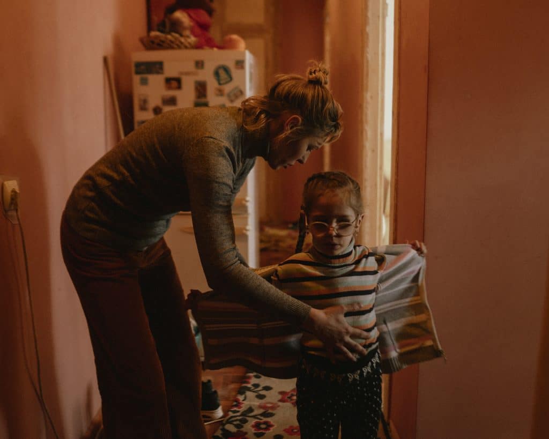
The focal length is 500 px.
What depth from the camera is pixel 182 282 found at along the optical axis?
2779mm

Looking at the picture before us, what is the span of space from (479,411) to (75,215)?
131cm

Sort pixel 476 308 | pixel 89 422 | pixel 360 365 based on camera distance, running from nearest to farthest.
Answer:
pixel 360 365, pixel 476 308, pixel 89 422

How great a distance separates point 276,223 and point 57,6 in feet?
14.6

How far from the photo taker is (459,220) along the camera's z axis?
4.79ft

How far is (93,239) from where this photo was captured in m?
1.26

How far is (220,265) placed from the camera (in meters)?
1.08

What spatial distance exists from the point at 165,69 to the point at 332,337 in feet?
6.54

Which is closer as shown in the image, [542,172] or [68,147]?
[542,172]

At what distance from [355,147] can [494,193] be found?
1500mm

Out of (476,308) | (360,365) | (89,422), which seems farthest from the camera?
(89,422)

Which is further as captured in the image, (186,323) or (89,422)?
(89,422)

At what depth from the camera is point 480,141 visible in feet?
4.59

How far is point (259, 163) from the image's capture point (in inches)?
202

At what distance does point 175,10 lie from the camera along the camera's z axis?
2971 millimetres

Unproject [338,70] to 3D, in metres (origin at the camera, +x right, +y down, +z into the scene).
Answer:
(0.47, -1.08, 3.62)

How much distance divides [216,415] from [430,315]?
106cm

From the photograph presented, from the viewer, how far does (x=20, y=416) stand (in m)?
1.37

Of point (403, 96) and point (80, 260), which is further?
point (403, 96)

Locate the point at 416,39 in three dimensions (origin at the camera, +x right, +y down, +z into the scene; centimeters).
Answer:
(42, -53, 147)

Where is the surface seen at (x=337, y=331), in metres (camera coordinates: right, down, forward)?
(0.14, 0.25, 1.10)

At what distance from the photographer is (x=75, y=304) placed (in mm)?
1798

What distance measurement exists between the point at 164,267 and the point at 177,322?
18 cm
